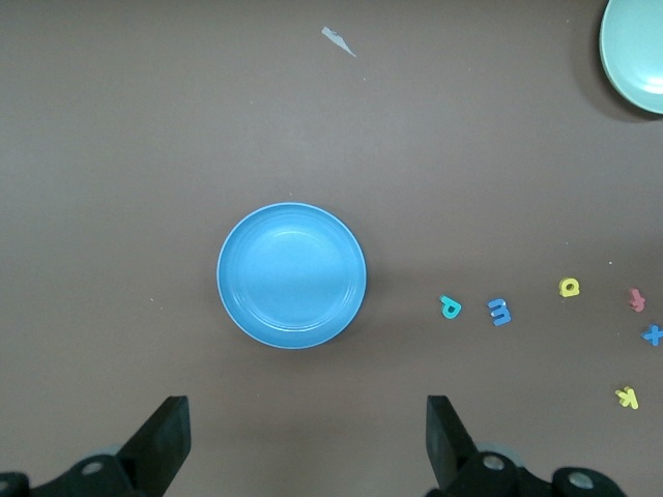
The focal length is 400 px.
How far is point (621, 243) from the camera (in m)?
0.55
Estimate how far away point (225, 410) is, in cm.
58.2
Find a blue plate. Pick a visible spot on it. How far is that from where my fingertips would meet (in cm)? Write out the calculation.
Where the fingertips would meet: at (309, 404), depth ≈ 16.4 cm
Blue plate: at (290, 274), depth ≈ 55.1 cm
Forward = object depth - fingertip depth = 55.1 - 16.4 = 38.7 cm
Right of the fingertips ≈ -5.0 cm
Down from the fingertips ≈ -3.2 cm
Total distance = √(forward² + right² + down²) = √(38.7² + (-5.0)² + (-3.2)²) = 39.2 cm
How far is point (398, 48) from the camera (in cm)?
51.6
